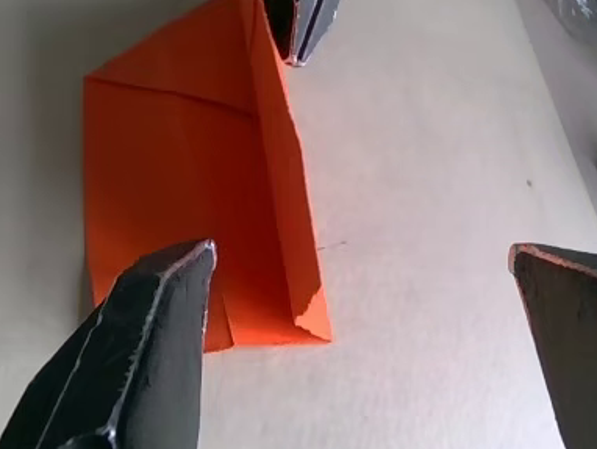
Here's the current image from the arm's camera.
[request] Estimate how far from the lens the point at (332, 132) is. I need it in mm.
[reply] About 224 mm.
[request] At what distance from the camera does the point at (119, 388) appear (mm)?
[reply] About 65 mm.
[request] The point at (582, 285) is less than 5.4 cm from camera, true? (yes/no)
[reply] No.
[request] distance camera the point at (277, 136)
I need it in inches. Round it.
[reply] About 7 in.
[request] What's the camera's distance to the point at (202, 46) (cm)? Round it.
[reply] About 19 cm.
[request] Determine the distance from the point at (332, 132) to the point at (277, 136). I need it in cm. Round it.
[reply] About 6 cm.
